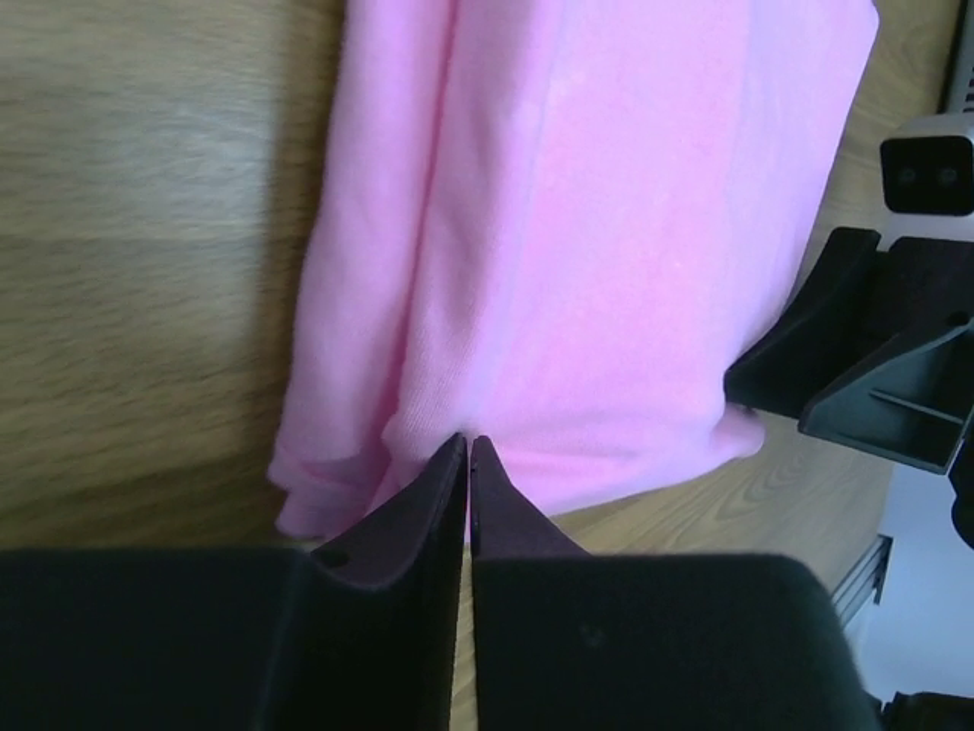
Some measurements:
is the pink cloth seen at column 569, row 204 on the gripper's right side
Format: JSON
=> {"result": true}
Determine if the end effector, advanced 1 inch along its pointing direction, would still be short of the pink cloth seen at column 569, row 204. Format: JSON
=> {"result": true}
